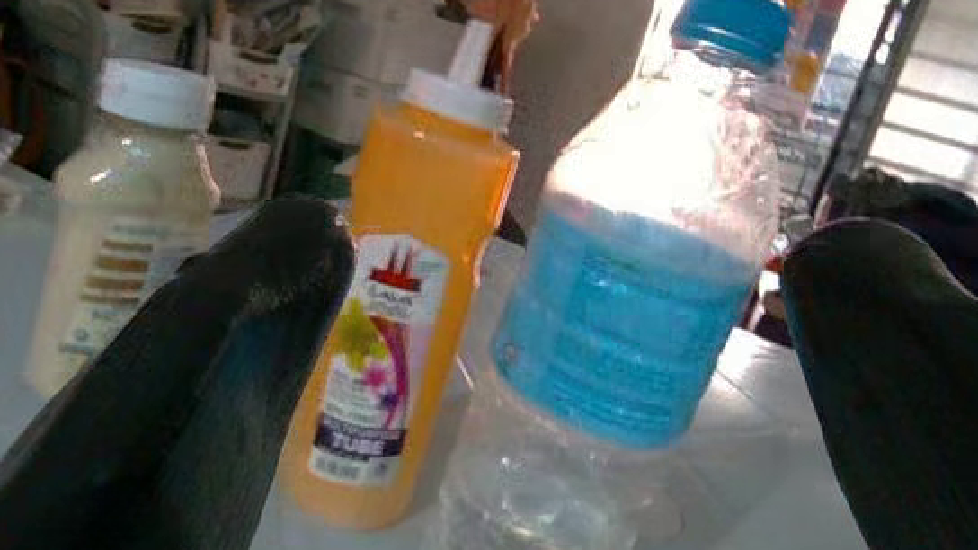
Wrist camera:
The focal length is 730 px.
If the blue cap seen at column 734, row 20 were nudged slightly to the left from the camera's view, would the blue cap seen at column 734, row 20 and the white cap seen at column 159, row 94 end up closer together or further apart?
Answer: closer together
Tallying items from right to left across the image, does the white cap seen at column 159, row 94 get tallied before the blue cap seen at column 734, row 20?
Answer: no
